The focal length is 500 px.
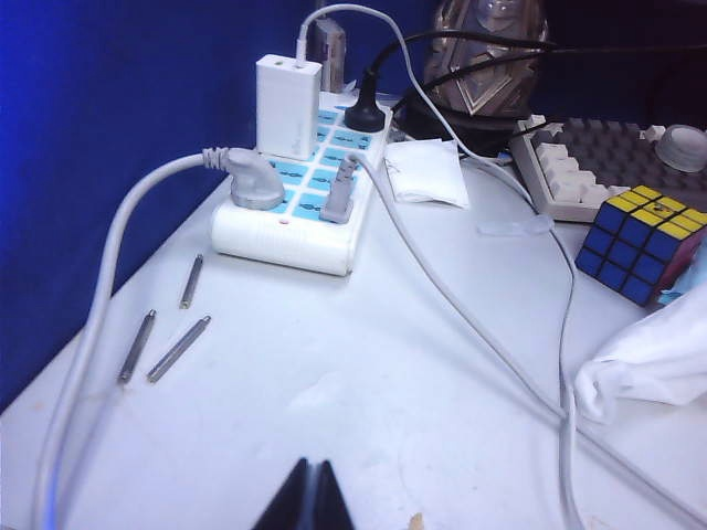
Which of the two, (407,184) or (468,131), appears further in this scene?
(468,131)

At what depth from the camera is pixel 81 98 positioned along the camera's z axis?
23.8 cm

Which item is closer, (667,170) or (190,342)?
(190,342)

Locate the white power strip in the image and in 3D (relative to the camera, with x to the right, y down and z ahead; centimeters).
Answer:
(293, 210), at (-4.6, -3.7, 33.4)

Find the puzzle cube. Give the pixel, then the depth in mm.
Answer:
[644, 243], 334 mm

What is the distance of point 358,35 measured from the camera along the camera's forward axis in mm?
617

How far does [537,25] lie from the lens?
469 millimetres

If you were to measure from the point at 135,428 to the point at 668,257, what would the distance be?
1.073 ft

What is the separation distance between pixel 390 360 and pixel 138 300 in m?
0.15

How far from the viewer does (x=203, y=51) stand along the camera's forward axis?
1.120 feet

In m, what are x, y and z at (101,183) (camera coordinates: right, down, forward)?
(-0.138, -0.044, 0.266)

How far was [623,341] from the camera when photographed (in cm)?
28.9

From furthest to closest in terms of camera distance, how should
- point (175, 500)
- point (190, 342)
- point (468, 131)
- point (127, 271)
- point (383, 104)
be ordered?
1. point (383, 104)
2. point (468, 131)
3. point (127, 271)
4. point (190, 342)
5. point (175, 500)

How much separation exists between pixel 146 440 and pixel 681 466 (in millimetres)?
255

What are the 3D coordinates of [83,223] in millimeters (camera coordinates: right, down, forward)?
(-143, -22, 259)

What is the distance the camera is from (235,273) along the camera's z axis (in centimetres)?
32.5

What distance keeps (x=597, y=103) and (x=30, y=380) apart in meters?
0.61

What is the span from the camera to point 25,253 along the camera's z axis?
0.739ft

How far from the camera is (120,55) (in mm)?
259
